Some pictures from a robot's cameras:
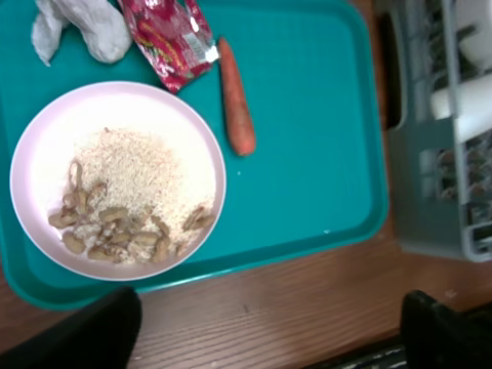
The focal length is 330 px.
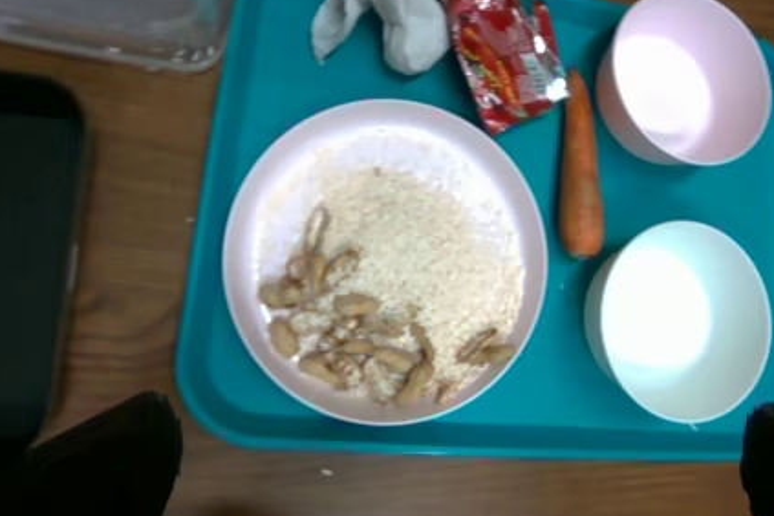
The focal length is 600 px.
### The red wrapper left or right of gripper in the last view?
Right

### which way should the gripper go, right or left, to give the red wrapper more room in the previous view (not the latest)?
Right

